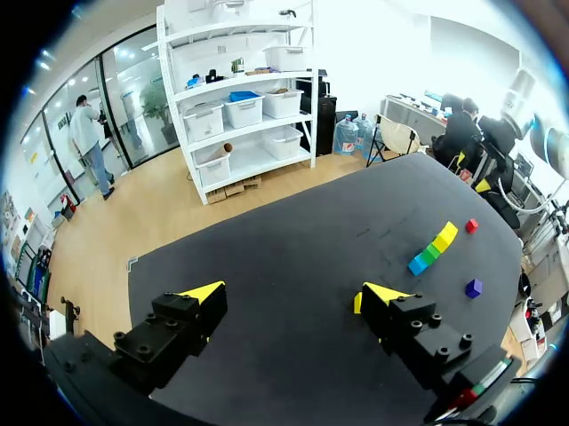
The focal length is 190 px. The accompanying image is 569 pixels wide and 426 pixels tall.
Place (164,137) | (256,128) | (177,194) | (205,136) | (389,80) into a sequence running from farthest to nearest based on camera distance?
1. (164,137)
2. (389,80)
3. (177,194)
4. (256,128)
5. (205,136)

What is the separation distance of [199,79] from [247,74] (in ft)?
1.254

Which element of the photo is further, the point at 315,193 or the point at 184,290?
the point at 315,193

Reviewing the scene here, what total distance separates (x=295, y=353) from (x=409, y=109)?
3.223 m

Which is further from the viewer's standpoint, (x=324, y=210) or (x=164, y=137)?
(x=164, y=137)

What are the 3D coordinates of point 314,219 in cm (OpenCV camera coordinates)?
(4.8, 0.6, 41.6)

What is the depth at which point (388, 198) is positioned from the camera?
0.466 meters

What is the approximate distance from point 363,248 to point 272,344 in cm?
25.1

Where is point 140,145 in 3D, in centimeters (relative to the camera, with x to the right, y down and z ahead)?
(-239.5, -111.5, 204.5)

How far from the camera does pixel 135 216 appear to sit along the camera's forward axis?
4.577 ft

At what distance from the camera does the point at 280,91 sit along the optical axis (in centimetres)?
133.9

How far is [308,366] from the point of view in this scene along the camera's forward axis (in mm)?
212

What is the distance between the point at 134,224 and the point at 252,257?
1.738 meters

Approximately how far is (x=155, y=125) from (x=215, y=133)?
1911 millimetres

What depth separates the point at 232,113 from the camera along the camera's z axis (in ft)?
3.733

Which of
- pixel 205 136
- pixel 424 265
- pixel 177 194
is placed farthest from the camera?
pixel 177 194

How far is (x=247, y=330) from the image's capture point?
0.829ft

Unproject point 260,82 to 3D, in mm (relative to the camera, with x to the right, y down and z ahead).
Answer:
(-300, -1270, 1409)

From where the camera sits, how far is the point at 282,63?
1.021m

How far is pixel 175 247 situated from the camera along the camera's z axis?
0.358 metres

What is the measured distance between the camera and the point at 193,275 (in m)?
0.315

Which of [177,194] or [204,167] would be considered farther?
[177,194]

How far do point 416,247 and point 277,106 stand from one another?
136.7 centimetres
